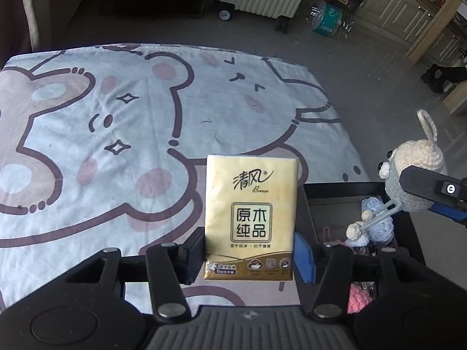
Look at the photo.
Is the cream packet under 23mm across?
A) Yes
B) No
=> B
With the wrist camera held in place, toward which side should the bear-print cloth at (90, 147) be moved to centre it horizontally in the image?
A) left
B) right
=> B
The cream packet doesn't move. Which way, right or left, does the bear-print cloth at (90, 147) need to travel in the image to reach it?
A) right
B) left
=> A
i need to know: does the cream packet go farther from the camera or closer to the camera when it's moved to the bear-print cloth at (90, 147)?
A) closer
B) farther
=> B
